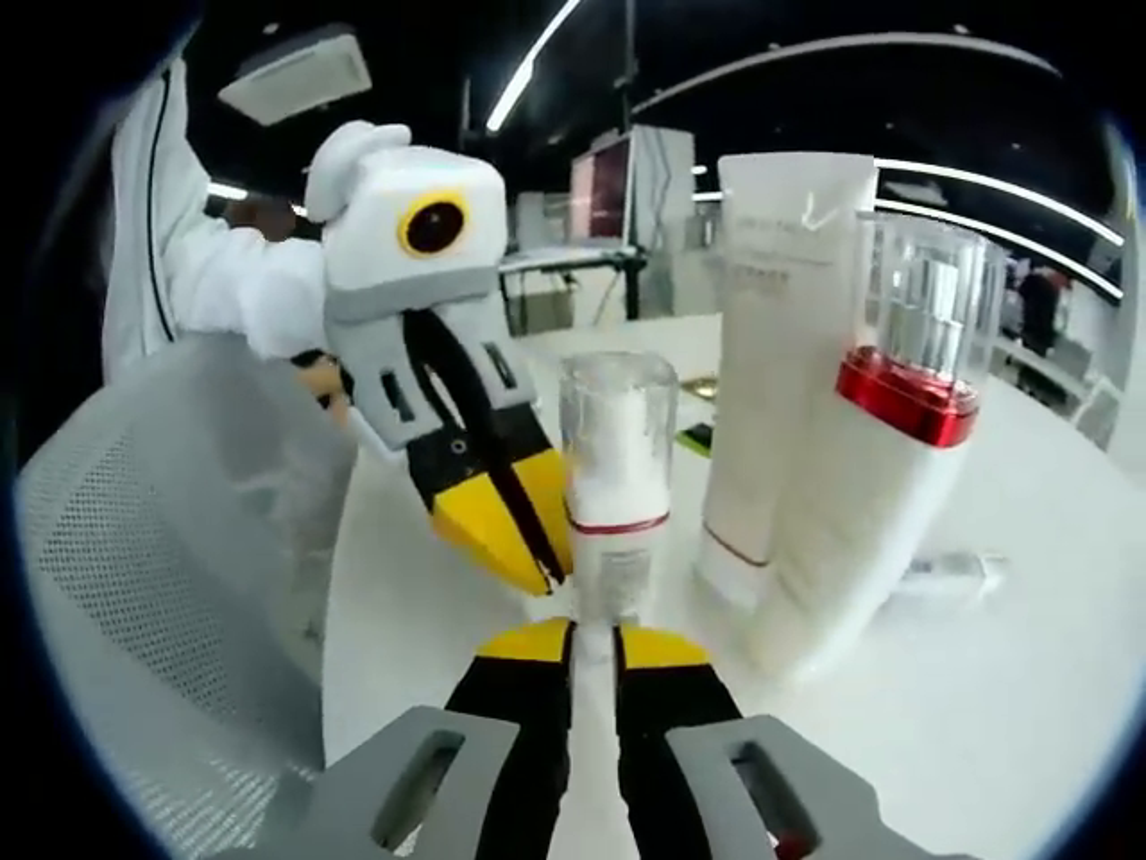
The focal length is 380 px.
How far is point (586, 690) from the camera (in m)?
0.131
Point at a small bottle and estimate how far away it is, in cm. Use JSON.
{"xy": [618, 395], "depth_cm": 7.9}
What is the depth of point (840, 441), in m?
0.084
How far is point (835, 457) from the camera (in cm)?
8.7
